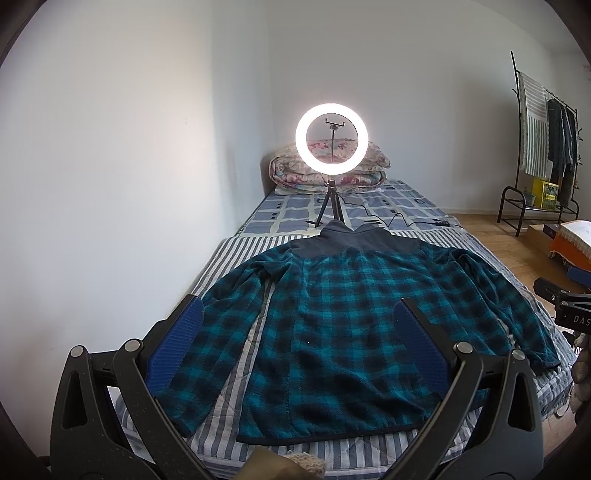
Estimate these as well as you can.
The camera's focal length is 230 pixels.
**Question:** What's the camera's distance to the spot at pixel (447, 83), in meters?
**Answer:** Roughly 1.398 m.

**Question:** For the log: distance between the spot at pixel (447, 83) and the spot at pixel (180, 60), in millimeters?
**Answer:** Straight line: 2163 mm.

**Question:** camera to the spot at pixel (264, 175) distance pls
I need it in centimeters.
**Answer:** The depth is 149.5 cm.

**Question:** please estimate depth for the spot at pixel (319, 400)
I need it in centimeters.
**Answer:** Maybe 28.0 cm.

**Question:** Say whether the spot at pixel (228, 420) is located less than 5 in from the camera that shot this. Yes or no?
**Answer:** no

